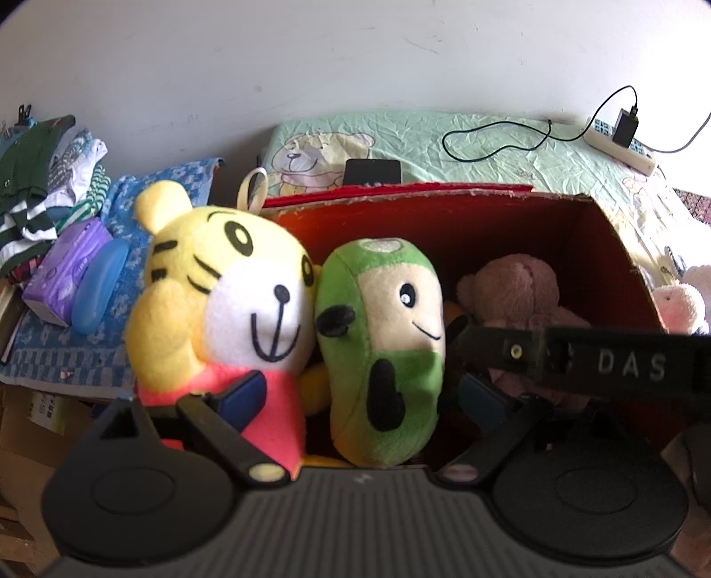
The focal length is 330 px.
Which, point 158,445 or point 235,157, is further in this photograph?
point 235,157

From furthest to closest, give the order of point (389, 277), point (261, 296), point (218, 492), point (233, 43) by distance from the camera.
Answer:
point (233, 43) → point (389, 277) → point (261, 296) → point (218, 492)

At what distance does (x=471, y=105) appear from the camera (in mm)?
516

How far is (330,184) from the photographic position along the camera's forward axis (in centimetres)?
40.0

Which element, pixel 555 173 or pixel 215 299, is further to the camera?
pixel 555 173

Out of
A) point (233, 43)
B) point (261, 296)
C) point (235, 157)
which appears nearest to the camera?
point (261, 296)

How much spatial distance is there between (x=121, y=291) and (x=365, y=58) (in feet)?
1.654

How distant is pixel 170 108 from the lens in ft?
1.516

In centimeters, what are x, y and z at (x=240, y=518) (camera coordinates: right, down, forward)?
(-2.2, 3.8, 4.5)

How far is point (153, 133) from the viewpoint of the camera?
1.620ft

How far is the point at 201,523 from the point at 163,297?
8.7cm

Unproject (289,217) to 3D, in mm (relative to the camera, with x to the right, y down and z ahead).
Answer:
(-48, -49, 197)

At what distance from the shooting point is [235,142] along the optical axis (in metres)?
0.549

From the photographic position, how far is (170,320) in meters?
0.106

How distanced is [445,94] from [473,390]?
554 mm

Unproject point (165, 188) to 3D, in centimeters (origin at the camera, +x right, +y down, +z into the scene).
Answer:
(-10.4, -5.6, 14.3)

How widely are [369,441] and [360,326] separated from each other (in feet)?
0.184

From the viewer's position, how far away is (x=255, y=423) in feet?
0.442

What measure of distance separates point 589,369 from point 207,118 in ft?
2.140

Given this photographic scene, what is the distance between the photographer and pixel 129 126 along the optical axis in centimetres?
46.5

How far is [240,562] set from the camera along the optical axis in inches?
1.39

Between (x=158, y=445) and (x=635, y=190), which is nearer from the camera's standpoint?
(x=158, y=445)

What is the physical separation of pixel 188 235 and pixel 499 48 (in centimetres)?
57.6
